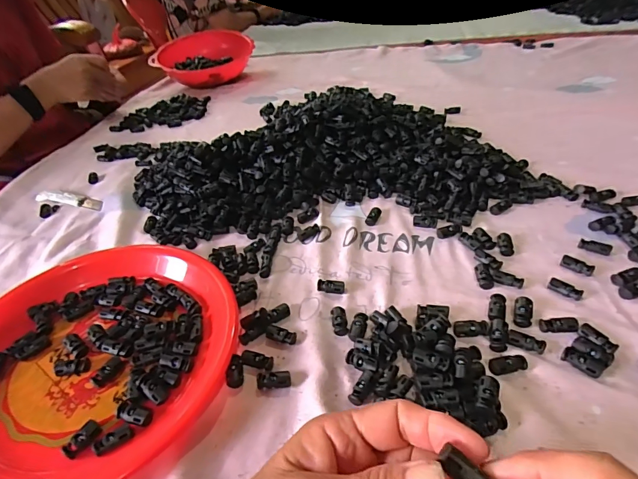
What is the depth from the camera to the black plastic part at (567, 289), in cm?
36.4
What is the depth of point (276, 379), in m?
0.312
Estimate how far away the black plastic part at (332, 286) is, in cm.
39.0
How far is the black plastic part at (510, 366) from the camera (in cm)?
30.9
